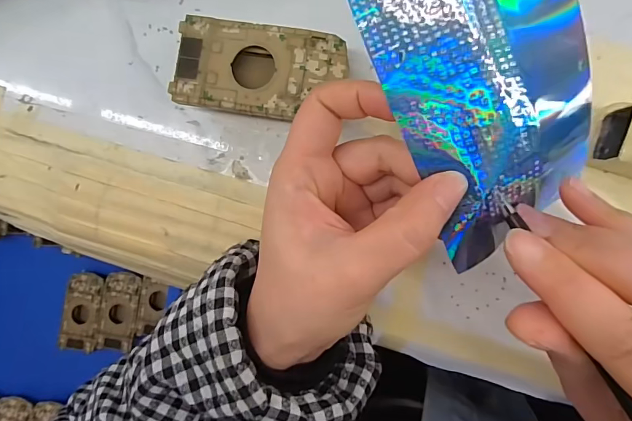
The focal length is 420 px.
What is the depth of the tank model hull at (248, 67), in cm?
24.3
